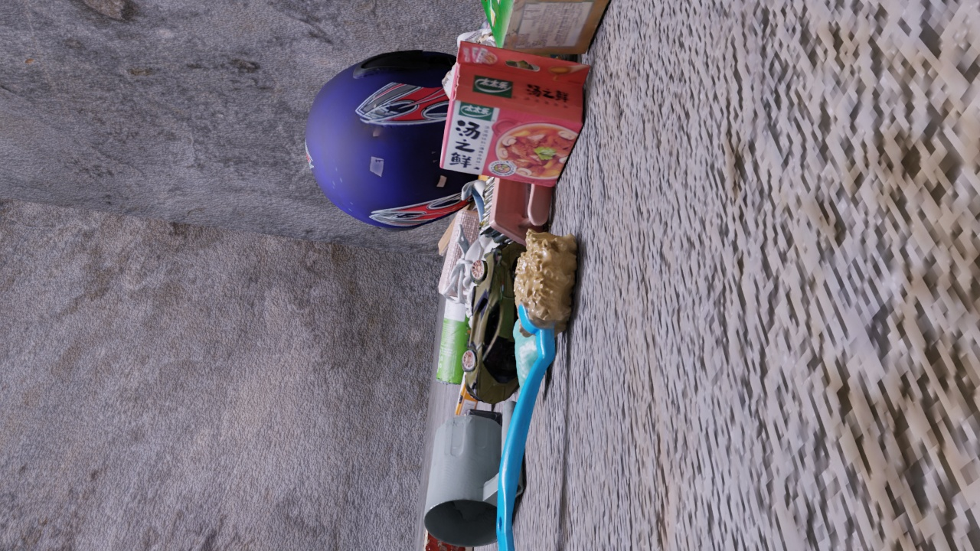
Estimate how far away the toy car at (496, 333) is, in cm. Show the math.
Endpoints: (498, 246), (491, 404)
Physical span ≈ 15.3 cm
Span in pixels = sqrt((498 - 491)^2 + (404 - 246)^2) = 158 px
Focal length ≈ 700 px
Distance = focal length * physical span / span in pixels = 700 * 15.3 / 158 = 67.8 cm
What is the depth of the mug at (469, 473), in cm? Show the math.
Endpoints: (476, 409), (457, 547)
Physical span ≈ 13.8 cm
Span in pixels = sqrt((476 - 457)^2 + (547 - 409)^2) = 139 px
Distance = focal length * physical span / span in pixels = 700 * 13.8 / 139 = 69.5 cm
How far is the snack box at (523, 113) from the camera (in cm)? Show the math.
Endpoints: (448, 104), (581, 127)
Physical span ≈ 12.0 cm
Span in pixels = sqrt((581 - 448)^2 + (127 - 104)^2) = 135 px
Distance = focal length * physical span / span in pixels = 700 * 12.0 / 135 = 62.2 cm
